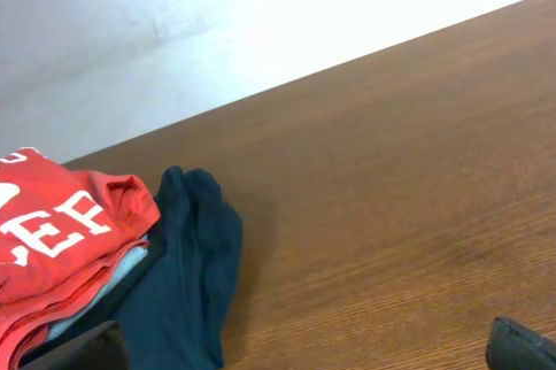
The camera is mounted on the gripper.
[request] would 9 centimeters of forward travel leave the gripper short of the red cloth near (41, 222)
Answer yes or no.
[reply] yes
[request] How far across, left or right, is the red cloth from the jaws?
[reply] left 20.4 centimeters
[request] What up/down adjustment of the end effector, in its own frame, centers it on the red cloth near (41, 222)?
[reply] down 6.2 centimeters
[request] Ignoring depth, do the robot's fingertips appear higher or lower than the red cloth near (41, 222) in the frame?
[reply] lower
